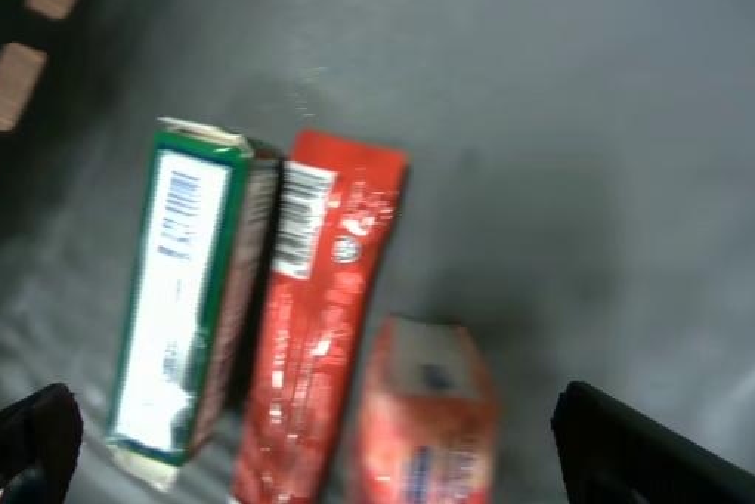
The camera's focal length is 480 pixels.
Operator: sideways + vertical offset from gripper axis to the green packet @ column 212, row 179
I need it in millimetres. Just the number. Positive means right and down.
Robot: -26, -33
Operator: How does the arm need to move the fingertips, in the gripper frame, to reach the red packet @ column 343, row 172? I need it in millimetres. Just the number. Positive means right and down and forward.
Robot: +8, -29, +62
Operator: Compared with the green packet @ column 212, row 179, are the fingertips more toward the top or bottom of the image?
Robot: bottom
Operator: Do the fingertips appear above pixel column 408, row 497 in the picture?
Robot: yes
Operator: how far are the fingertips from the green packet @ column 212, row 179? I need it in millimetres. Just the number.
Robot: 61
